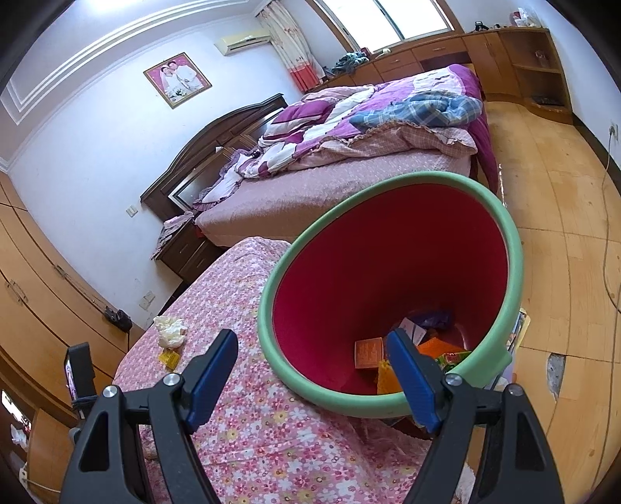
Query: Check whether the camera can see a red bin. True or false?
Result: True.
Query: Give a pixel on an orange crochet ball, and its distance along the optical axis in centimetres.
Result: I can't find the orange crochet ball in this picture.
